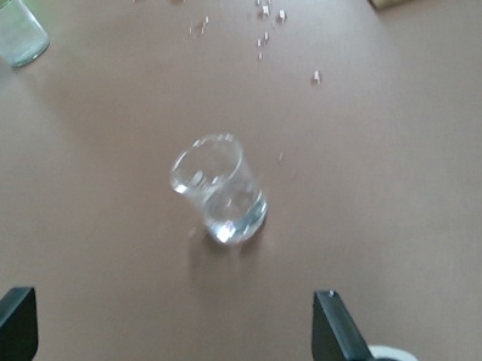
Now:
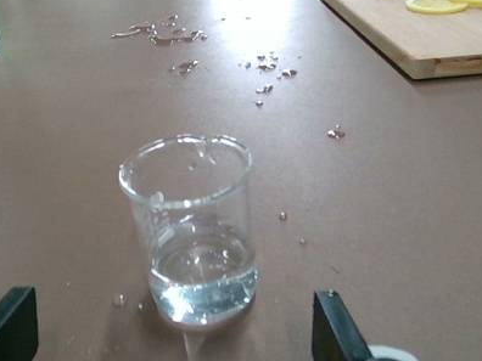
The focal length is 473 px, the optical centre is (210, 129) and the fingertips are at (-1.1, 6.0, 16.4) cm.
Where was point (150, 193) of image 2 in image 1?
[193, 175]
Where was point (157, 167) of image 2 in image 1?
[192, 160]
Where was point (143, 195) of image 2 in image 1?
[188, 182]
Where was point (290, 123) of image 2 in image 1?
[283, 74]
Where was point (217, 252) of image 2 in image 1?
[240, 198]
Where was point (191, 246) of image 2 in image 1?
[224, 195]
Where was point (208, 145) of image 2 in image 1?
[218, 141]
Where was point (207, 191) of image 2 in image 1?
[224, 169]
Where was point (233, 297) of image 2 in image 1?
[254, 220]
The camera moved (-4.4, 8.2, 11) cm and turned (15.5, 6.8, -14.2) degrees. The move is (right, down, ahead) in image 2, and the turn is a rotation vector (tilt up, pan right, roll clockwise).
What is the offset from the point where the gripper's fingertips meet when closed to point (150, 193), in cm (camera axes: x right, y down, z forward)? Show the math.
In image 1: (193, 175)
Lens distortion: small
Without the rotation = (193, 175) rotated by (-15.5, -6.8, 14.2) degrees = (105, 298)
Parallax in y = 298 - 193 = 105 px
Pixels from centre = 298 - 129 = 169 px
Depth = (focal length · move down - pixels from centre · move ahead) / parallax = (473 · 8.2 - 169 · 11) / 105 = (3878.6 - 1859) / 105 = 2019.6 / 105 = 19.2 cm
Right of the camera = (x - centre x) · depth / focal length = (150 - 210) · 19.2 / 473 = -2.4 cm
Down from the camera = (y - centre y) · depth / focal length = (193 - 129) · 19.2 / 473 = 2.6 cm
From the fingertips = (right, down, depth) - fingertips = (-2.4, 2.6, 19.2) - (-1.1, 6.0, 16.4) = (-1.3, -3.4, 2.8) cm
Would closing now pinch that exact spot? no
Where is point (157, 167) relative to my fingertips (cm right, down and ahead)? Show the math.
In image 1: (192, 160)
Lens distortion: small
Without the rotation = (192, 160) rotated by (-15.5, -6.8, 14.2) degrees = (109, 281)
Parallax in y = 281 - 167 = 114 px
Pixels from centre = 281 - 129 = 152 px
Depth = (focal length · move down - pixels from centre · move ahead) / parallax = (473 · 8.2 - 152 · 11) / 114 = (3878.6 - 1672) / 114 = 2206.6 / 114 = 19.4 cm
Right of the camera = (x - centre x) · depth / focal length = (157 - 210) · 19.4 / 473 = -2.2 cm
Down from the camera = (y - centre y) · depth / focal length = (167 - 129) · 19.4 / 473 = 1.6 cm
From the fingertips = (right, down, depth) - fingertips = (-2.2, 1.6, 19.4) - (-1.1, 6.0, 16.4) = (-1.1, -4.4, 3.0) cm
Would closing now pinch that exact spot? no
